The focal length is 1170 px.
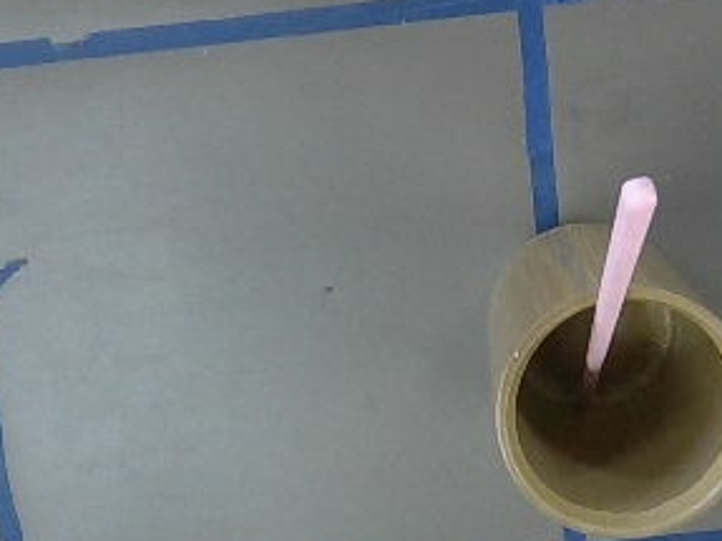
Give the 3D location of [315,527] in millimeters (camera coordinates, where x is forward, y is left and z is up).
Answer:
(513, 19, -112)

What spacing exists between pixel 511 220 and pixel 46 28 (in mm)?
201

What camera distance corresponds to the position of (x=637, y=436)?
17.02 inches

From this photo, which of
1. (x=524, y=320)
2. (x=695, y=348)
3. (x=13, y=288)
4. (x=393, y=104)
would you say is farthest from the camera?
(x=13, y=288)

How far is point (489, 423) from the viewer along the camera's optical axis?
0.496 metres

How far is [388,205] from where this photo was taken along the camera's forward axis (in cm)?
48.1

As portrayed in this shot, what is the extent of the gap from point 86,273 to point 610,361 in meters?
0.220

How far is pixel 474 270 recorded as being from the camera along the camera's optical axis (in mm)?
483

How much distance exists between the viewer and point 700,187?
0.467m

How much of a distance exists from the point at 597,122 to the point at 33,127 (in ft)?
0.746

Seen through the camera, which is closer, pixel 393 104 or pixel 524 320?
pixel 524 320

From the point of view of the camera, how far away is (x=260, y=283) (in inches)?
19.39

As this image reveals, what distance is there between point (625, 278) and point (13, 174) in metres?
0.282

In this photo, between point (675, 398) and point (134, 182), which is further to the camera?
point (134, 182)

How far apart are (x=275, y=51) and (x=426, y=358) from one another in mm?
140

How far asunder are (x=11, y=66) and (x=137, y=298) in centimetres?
10.5

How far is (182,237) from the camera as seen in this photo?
0.492 m

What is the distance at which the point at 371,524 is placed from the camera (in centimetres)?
51.0

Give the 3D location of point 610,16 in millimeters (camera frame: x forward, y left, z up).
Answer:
(457, -98, 100)

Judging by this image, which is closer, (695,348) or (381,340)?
(695,348)

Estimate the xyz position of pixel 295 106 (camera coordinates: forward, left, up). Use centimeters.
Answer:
(47.6, 2.6, 6.6)

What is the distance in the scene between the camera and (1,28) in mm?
482

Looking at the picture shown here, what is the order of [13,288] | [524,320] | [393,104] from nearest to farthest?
[524,320] < [393,104] < [13,288]
